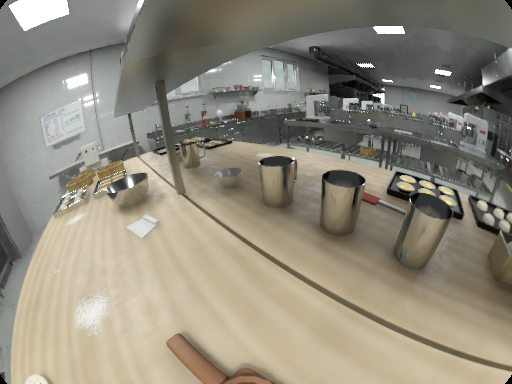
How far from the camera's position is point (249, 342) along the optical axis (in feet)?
0.689

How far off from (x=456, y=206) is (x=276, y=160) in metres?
0.672

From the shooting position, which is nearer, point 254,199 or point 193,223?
point 193,223

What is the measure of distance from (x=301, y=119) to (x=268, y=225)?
2709mm

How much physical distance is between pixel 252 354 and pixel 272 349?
0.028 metres

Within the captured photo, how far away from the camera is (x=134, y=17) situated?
0.128m

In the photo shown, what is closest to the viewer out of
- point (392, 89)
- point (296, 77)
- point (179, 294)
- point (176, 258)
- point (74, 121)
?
point (179, 294)

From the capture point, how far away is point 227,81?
395.4cm

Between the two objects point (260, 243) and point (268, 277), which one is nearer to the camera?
point (268, 277)

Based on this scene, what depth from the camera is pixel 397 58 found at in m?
3.832

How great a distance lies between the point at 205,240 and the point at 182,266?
9.2cm

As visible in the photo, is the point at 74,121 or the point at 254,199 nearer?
the point at 254,199

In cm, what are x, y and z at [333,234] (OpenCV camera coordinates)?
(17.7, 9.7, 40.1)

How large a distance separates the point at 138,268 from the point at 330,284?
39.9cm

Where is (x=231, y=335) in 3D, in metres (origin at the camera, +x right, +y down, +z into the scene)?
(-0.036, 0.211, 0.221)

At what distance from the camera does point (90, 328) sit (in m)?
0.188

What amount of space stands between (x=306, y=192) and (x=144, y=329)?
1.861 ft

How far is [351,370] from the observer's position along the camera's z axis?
5.71 inches

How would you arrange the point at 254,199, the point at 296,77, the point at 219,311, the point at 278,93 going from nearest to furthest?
the point at 219,311 < the point at 254,199 < the point at 278,93 < the point at 296,77

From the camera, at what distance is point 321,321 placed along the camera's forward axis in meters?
0.227

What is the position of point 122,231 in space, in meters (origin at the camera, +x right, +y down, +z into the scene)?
(-0.412, 0.122, 0.476)

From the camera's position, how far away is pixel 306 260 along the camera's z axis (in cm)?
34.7

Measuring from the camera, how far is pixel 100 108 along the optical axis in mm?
2348
